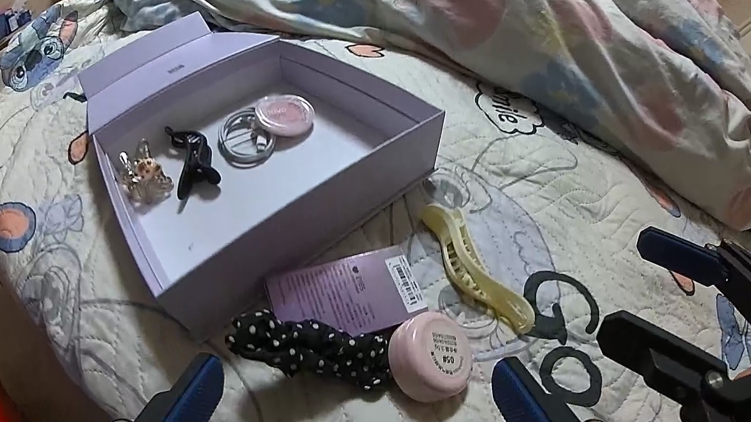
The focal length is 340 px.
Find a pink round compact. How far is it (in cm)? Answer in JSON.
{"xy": [428, 354], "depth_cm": 16.6}
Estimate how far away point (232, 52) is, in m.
0.29
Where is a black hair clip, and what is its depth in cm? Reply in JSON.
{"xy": [198, 169], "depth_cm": 24.5}
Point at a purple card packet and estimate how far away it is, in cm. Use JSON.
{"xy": [370, 291], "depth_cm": 20.2}
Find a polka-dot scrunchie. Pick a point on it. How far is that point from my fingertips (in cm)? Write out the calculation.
Where the fingertips would meet: pixel (354, 349), depth ≈ 13.1 cm
Polka-dot scrunchie: pixel (290, 346), depth ≈ 15.1 cm
Forward = object depth − fingertip depth = 15.1 − 13.1 = 2.0 cm
Right of the fingertips ≈ -2.9 cm
Down from the fingertips ≈ 0.5 cm
Total distance = √(forward² + right² + down²) = √(2.0² + (-2.9)² + 0.5²) = 3.6 cm
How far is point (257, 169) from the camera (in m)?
0.27
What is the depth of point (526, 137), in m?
0.33
